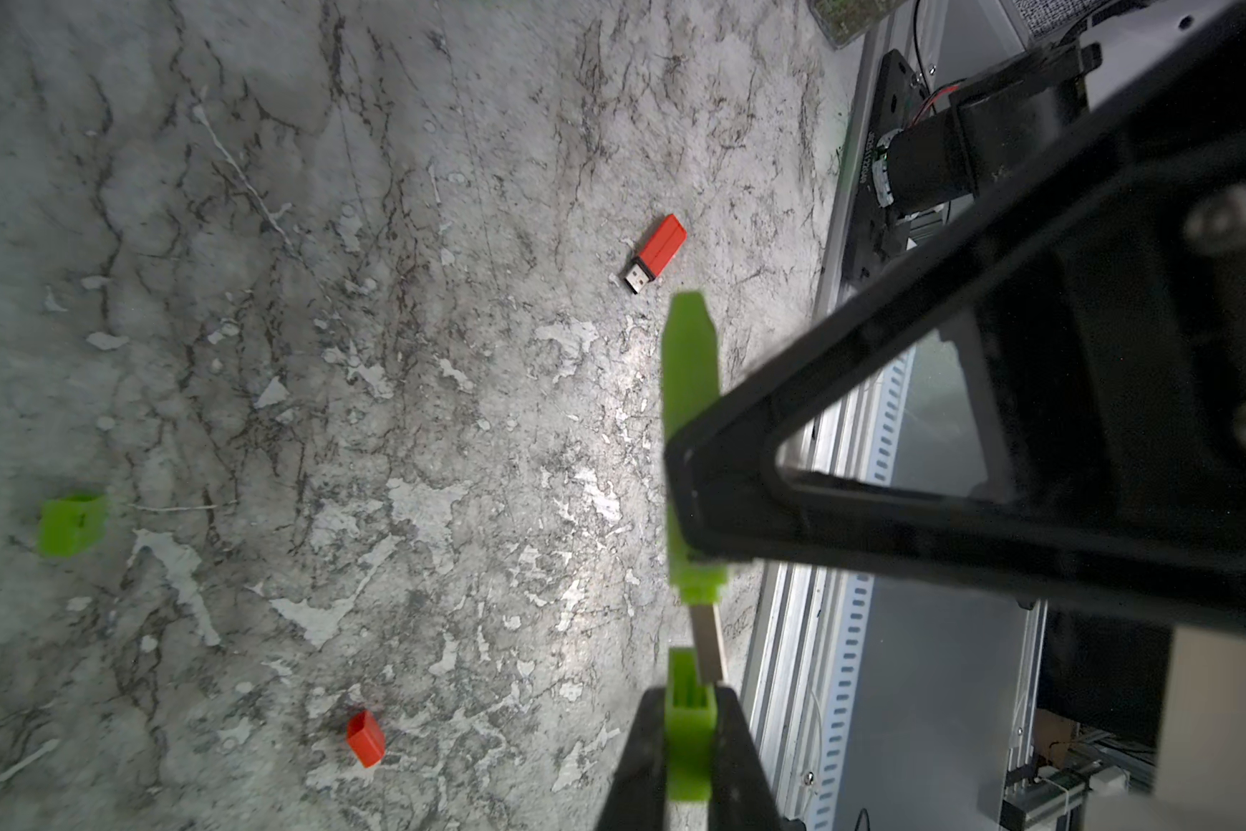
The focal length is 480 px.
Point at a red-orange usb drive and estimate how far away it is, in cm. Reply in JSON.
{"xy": [646, 266], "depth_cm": 28.1}
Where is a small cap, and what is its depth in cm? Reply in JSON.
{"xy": [365, 736], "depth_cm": 20.2}
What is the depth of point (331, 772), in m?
0.208
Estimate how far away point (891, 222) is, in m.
0.407
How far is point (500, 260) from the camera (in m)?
0.241
